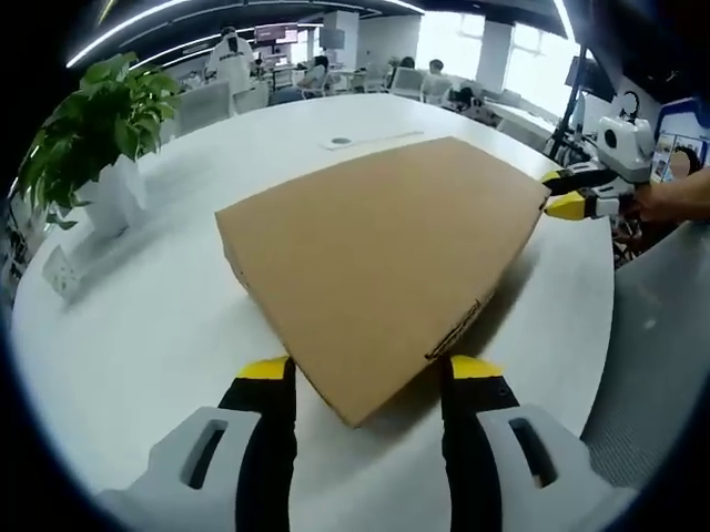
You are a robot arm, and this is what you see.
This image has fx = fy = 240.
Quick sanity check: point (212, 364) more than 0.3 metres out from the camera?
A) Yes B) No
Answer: B) No
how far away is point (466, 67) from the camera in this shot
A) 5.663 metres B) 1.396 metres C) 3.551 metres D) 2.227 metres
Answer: C) 3.551 metres
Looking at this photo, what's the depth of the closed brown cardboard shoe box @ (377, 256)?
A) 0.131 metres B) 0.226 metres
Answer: A) 0.131 metres
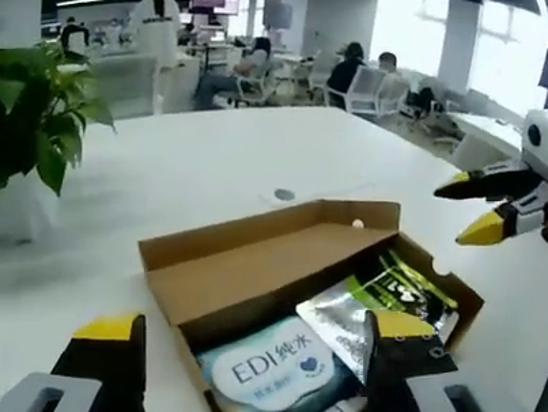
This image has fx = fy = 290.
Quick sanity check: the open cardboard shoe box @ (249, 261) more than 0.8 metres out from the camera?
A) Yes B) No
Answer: B) No
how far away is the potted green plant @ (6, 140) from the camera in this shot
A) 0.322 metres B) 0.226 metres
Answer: B) 0.226 metres
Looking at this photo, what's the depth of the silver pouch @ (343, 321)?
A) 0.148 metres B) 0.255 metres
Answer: B) 0.255 metres
